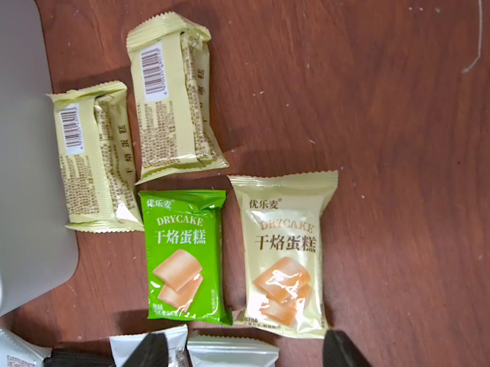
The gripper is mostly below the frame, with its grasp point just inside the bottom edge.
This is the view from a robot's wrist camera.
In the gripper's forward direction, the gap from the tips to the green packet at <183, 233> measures 0.07 meters.
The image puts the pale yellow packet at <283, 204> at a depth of 0.15 meters.
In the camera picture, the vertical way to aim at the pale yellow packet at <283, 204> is up.
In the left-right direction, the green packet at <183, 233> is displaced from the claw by 0.04 meters to the left.
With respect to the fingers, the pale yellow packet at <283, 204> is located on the right.
